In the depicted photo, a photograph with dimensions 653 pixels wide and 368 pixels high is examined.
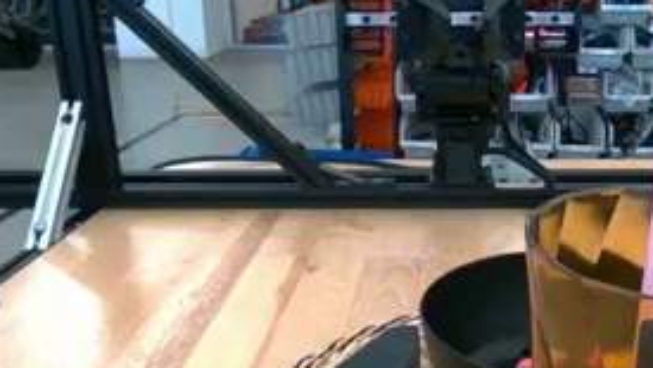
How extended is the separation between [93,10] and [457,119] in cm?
35.2

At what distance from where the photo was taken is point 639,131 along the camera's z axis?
7.449ft

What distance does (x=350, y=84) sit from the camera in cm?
281.1

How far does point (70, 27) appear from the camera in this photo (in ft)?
2.48

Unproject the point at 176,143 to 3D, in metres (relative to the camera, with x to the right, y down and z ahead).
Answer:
(-0.783, -0.213, 4.347)

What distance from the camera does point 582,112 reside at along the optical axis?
7.615 ft

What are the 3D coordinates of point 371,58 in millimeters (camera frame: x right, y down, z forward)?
(171, -446, 2758)

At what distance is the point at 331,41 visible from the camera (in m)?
2.85

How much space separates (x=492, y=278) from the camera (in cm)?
45.2

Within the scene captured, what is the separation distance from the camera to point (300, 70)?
9.701 feet

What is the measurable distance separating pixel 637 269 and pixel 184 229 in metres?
0.56

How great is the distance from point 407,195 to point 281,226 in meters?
0.13

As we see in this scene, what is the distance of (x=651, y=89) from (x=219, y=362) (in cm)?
203.8

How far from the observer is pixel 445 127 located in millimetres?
739

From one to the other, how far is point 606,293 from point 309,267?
465mm

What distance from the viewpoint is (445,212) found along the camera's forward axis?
0.75 metres

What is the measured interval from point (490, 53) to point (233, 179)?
0.36 m

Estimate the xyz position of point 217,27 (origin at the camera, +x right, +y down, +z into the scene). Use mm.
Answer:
(-725, -1083, 5571)
